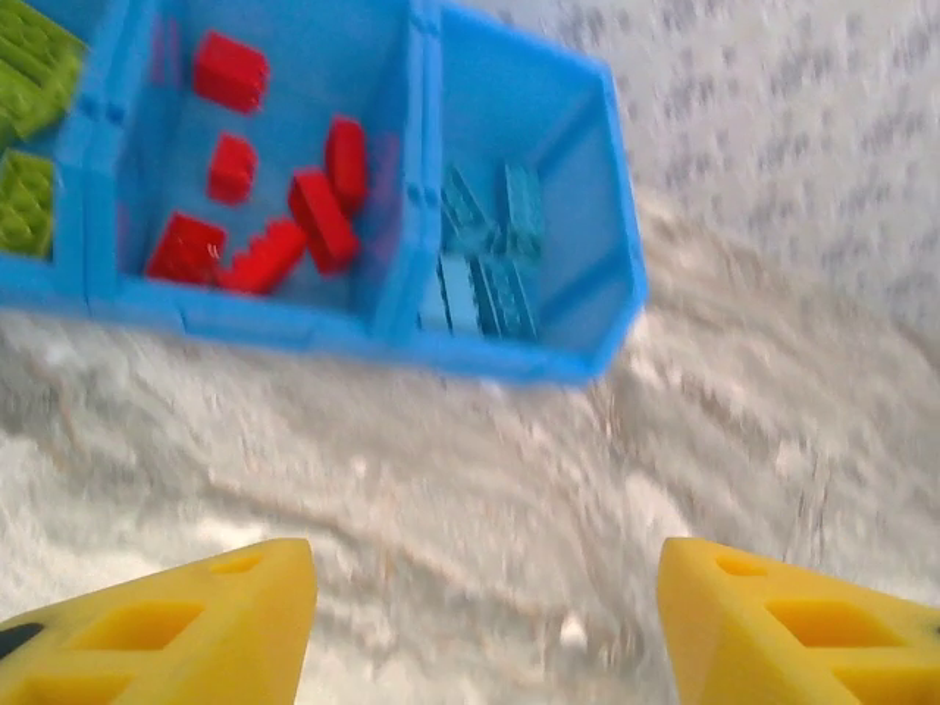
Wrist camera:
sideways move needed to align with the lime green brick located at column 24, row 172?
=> left: 25.4 centimetres
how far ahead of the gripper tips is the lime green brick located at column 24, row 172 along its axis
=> 25.5 centimetres
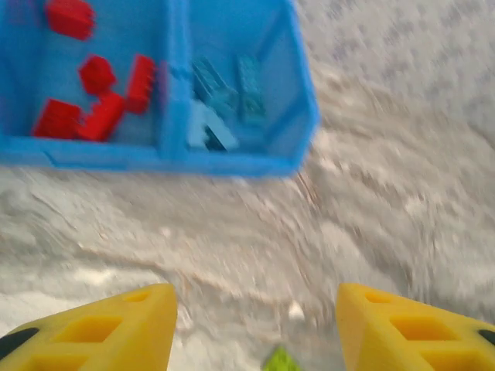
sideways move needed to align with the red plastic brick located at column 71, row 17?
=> left: 21.6 centimetres
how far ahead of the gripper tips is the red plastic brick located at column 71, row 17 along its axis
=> 33.2 centimetres
